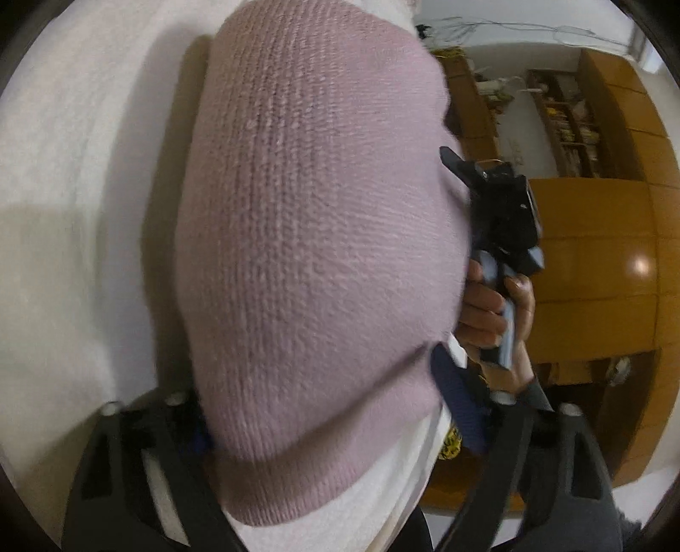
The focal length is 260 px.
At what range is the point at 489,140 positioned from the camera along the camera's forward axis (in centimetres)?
126.4

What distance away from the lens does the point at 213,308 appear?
70mm

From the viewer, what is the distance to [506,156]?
1687 mm

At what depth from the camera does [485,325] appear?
0.210 metres

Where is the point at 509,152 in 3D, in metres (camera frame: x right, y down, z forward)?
(1.412, -1.074, 1.668)

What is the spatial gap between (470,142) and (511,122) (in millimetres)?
870

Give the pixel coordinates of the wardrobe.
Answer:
[595, 263]

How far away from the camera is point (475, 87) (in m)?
1.230

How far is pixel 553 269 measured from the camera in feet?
3.684

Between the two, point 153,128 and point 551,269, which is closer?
point 153,128

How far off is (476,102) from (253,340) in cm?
191.2

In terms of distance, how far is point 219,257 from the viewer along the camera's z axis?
6.9 centimetres

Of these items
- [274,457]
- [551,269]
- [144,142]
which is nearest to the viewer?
[144,142]

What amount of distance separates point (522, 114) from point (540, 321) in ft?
5.823

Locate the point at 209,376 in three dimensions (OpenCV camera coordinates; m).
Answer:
(-0.041, 0.030, 0.070)

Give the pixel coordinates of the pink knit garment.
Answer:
[306,238]

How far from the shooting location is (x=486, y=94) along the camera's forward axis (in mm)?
1528

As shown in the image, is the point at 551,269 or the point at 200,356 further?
the point at 551,269

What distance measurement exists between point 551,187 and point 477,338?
1531 millimetres
